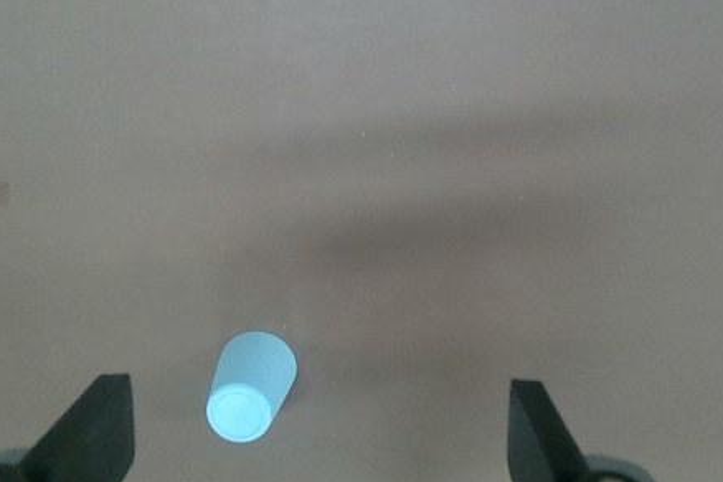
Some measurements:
- Along the gripper's forward direction, how far do the fingertips have left to the blue cup?
1. 15 inches
2. 64 inches
3. 131 inches
4. 31 inches
- 1.
- Could you tell me how far to the left or right the blue cup is from the fingers?
1. 3 inches right
2. 3 inches left
- 2.
